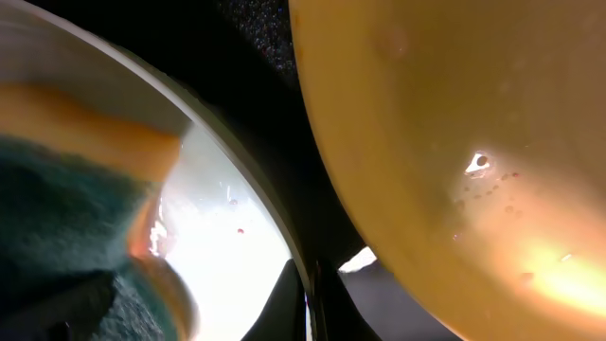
What's the distance to the yellow plate seen at (454, 142) from the camera position? Answer: Approx. 7.4 cm
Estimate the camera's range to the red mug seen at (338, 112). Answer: I'd need a view that shows the red mug, and this one doesn't.
